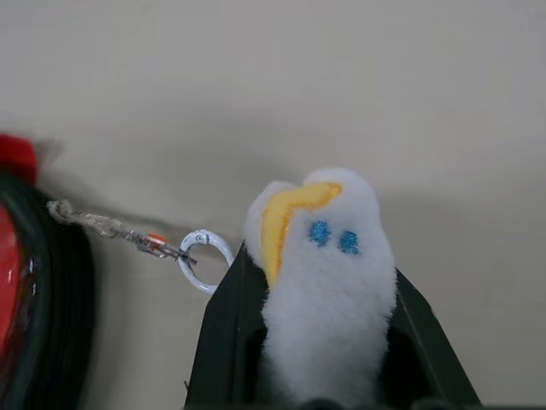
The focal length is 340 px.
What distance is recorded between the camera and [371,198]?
7.5cm

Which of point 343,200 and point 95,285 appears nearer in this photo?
point 343,200

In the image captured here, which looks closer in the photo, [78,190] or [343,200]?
[343,200]

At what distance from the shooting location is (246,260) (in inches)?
3.06

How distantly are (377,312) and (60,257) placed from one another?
11.1cm

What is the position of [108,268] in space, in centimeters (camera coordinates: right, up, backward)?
(-6.2, -2.4, -12.8)

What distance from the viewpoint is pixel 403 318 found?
0.063 meters

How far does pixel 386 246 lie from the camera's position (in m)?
0.070

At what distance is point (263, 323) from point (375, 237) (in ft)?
0.093

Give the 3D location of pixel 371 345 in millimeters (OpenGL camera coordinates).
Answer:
(19, -25, -61)

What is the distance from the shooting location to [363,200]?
2.85 inches

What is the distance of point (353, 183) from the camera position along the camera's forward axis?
76 mm

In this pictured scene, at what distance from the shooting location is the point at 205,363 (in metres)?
0.056

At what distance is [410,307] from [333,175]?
3.3 centimetres

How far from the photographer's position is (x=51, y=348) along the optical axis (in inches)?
4.29

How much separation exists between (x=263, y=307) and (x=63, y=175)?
0.412 feet

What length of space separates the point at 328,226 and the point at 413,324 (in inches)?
0.93

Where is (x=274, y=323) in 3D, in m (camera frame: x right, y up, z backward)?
(0.001, -0.022, -0.061)

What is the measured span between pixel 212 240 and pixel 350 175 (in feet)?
0.205

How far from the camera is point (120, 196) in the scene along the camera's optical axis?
14.0cm
